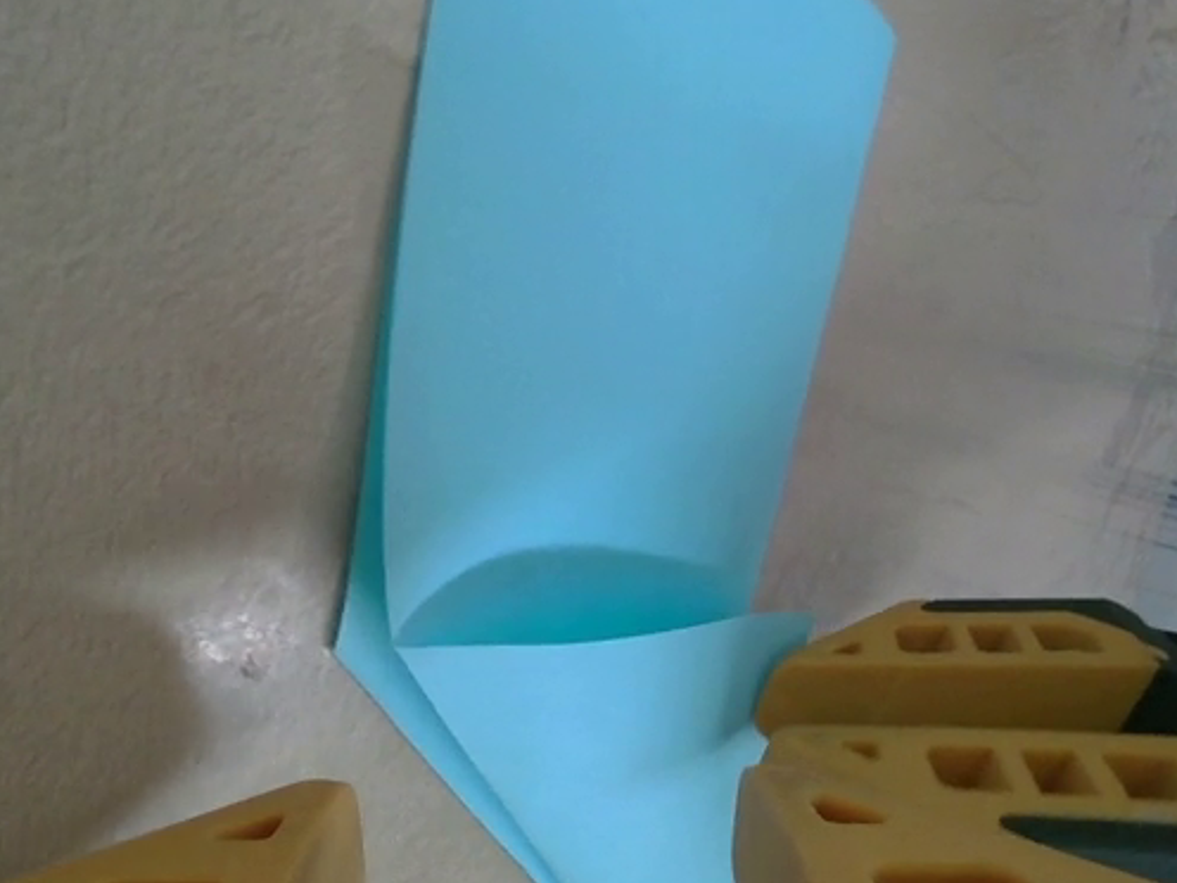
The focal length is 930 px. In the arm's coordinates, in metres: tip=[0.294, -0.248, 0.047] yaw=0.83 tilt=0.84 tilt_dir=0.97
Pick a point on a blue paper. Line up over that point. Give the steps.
Blue paper: pixel (653, 81)
Where the gripper would land: (357, 696)
Offset right in the image: about 0.050 m
Offset up in the image: about 0.071 m
Image right, in the arm's axes = (cos(yaw), sin(yaw)) = (cos(0.83), sin(0.83)) = (0.675, 0.738)
Image up, in the arm's axes = (-sin(yaw), cos(yaw)) = (-0.738, 0.675)
Move = offset right * image right + offset up * image up = 0.050 * (0.675, 0.738) + 0.071 * (-0.738, 0.675) = (-0.019, 0.085) m
Target = tip + move = (0.294, -0.248) + (-0.019, 0.085) = (0.275, -0.163) m
Length of the move = sqrt((-0.019)^2 + 0.085^2) = 0.087 m
Lined up already (within 0.02 m)? 0.087 >= 0.02, so no
